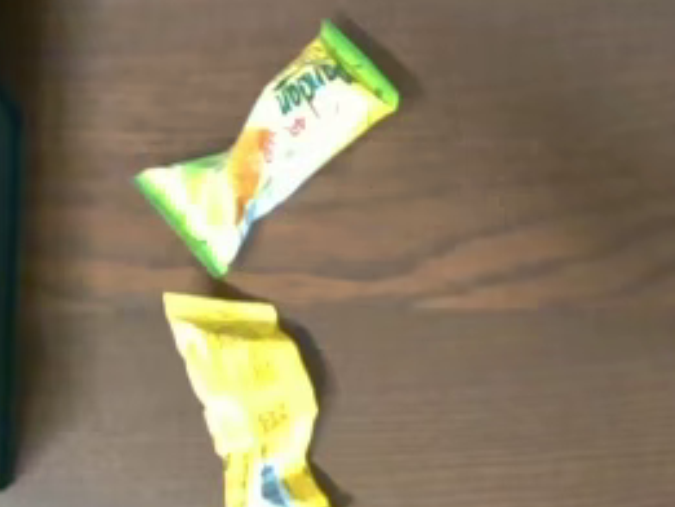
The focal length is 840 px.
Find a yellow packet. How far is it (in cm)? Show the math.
Pixel: (249, 376)
Edge pixels: (208, 420), (310, 393)
Apparent size = sqrt((310 - 208)^2 + (420 - 393)^2) = 106 px
Actual size ≈ 4.5 cm
Distance from the camera = focal length * actual size / apparent size = 840 * 4.5 / 106 = 35.7 cm
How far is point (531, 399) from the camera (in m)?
0.392
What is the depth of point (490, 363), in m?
0.394
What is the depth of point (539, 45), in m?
0.425
